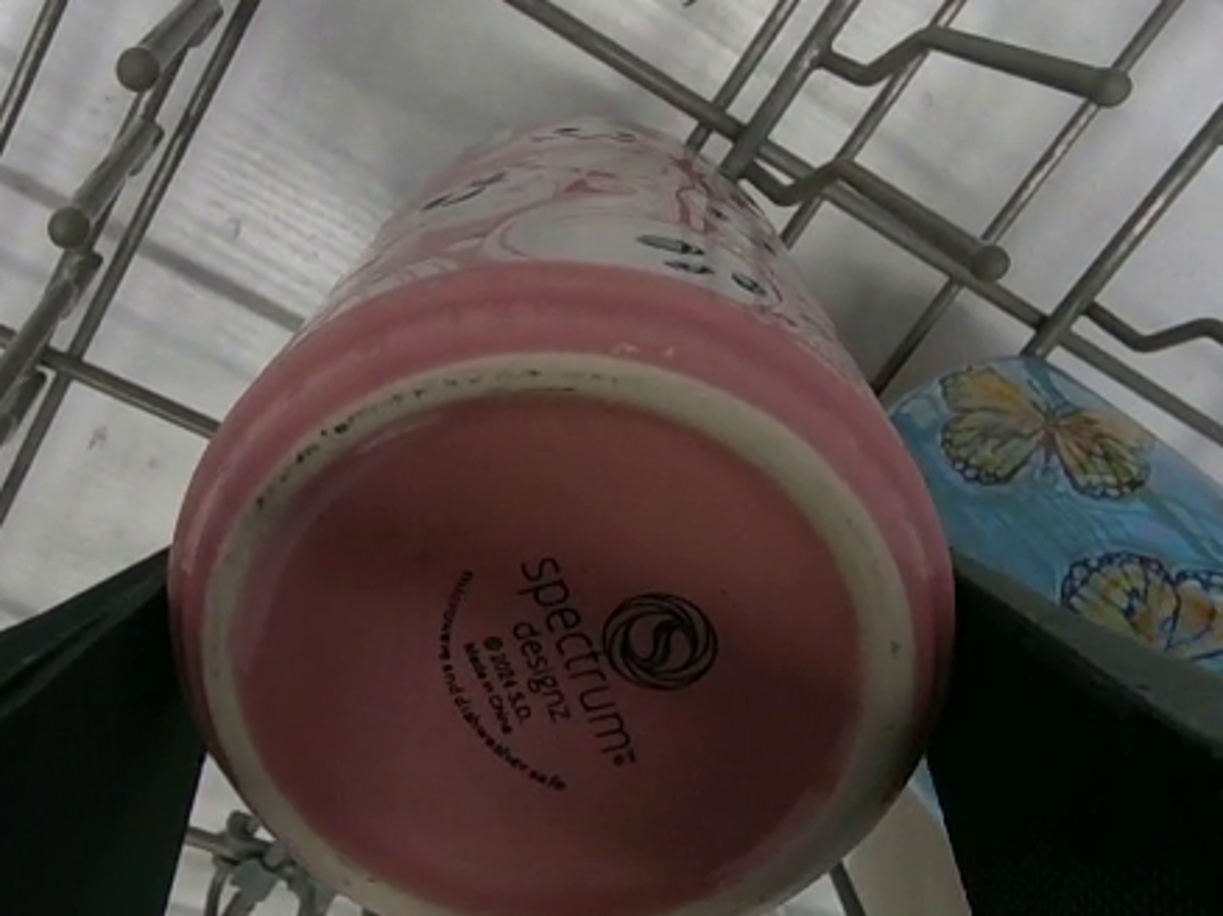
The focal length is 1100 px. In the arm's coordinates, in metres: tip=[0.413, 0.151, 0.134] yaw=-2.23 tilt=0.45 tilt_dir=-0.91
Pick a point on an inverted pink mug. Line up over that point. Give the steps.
Inverted pink mug: at (559, 576)
Spot straight below the gripper: (542, 473)
Gap right in the picture: about -0.002 m
Gap up in the picture: about 0.009 m (as if seen from straight overhead; perspective puts the point's pixel below the landing spot)
Picture right, in the arm's axes = (cos(yaw), sin(yaw)) = (cos(-2.23), sin(-2.23)) = (-0.612, -0.790)
Picture up, in the arm's axes = (-sin(yaw), cos(yaw)) = (0.790, -0.612)
Move = gap right * picture right + gap up * picture up = -0.002 * (-0.612, -0.790) + 0.009 * (0.790, -0.612) = (0.008, -0.004) m
Goal = tip + move = (0.413, 0.151) + (0.008, -0.004) = (0.421, 0.147) m
Length of the move = sqrt(0.008^2 + (-0.004)^2) = 0.009 m
Already lined up (within 0.02 m)? 0.009 < 0.02, so yes
